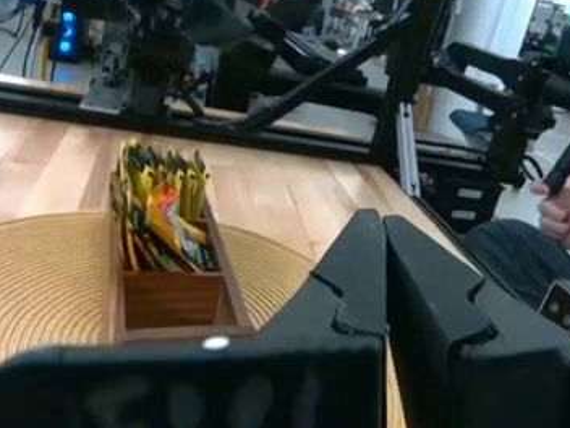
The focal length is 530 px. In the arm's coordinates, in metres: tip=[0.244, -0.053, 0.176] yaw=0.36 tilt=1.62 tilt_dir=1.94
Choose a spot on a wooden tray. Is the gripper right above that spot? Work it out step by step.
Wooden tray: at (167, 307)
Where the gripper would land: below the image
Gap right in the image: about -0.078 m
Gap up in the image: about 0.182 m
Image right, in the arm's axes = (cos(yaw), sin(yaw)) = (cos(0.36), sin(0.36)) = (0.936, 0.352)
Image up, in the arm's axes = (-sin(yaw), cos(yaw)) = (-0.352, 0.936)
Move = gap right * image right + gap up * image up = -0.078 * (0.936, 0.352) + 0.182 * (-0.352, 0.936) = (-0.137, 0.143) m
Goal = tip + move = (0.244, -0.053) + (-0.137, 0.143) = (0.107, 0.090) m
Length of the move = sqrt((-0.137)^2 + 0.143^2) = 0.198 m
Lined up (within 0.02 m)? 0.198 >= 0.02, so no
